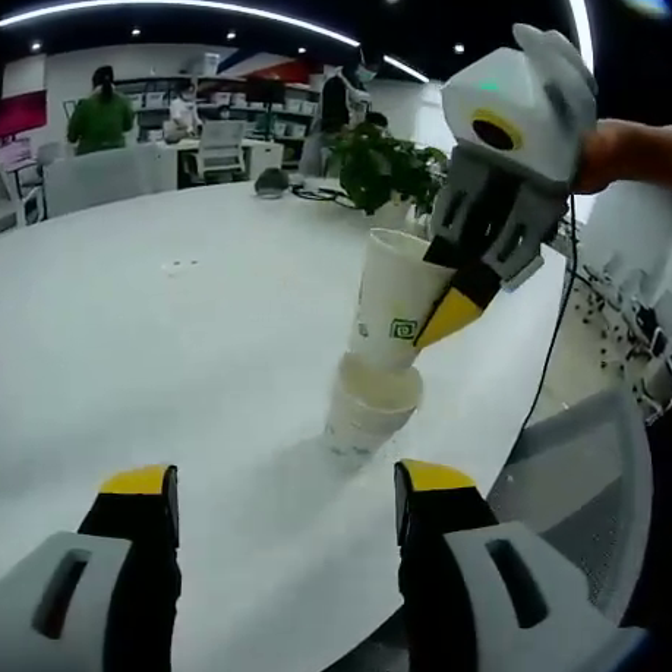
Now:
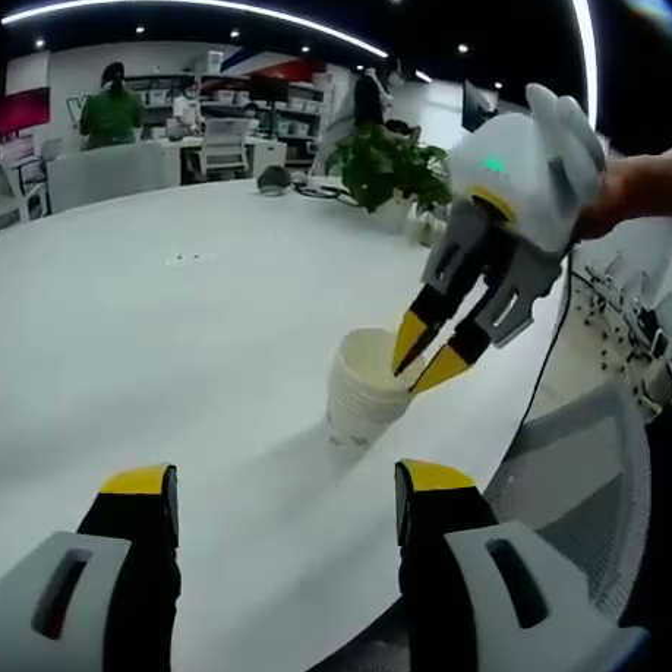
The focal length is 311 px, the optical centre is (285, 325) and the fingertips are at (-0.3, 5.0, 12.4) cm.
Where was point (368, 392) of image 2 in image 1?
[369, 403]
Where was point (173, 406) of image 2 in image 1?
[172, 413]
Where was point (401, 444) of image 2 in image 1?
[402, 450]
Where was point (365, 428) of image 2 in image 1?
[365, 438]
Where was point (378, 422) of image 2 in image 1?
[379, 433]
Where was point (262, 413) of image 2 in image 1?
[262, 421]
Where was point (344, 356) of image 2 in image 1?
[344, 367]
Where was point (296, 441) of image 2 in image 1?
[295, 449]
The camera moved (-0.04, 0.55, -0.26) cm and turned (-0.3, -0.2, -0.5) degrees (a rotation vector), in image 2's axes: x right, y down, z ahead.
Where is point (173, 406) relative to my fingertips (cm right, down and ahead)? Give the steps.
In image 1: (172, 413)
Lens distortion: small
Corrected for the turn = (172, 413) rotated by (0.3, 0.2, 0.5) degrees = (173, 410)
Shift in y = 410 − 406 = 4 px, too small to triangulate
Estimated depth ≈ 32.0 cm
Right of the camera ≈ -12.5 cm
Down from the camera ≈ 9.0 cm
Offset = (right, down, depth) − fingertips = (-12.5, 9.0, 32.0) − (-0.3, 5.0, 12.4) = (-12.2, 4.0, 19.6) cm
Between the fingers? no
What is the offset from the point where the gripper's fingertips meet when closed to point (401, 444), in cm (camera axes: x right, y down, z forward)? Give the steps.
In image 1: (402, 450)
Lens distortion: too large to triangulate
Estimated depth ≈ 30.9 cm
Right of the camera ≈ 12.8 cm
Down from the camera ≈ 13.2 cm
Offset = (right, down, depth) − fingertips = (12.8, 13.2, 30.9) − (-0.3, 5.0, 12.4) = (13.1, 8.2, 18.5) cm
Between the fingers? no
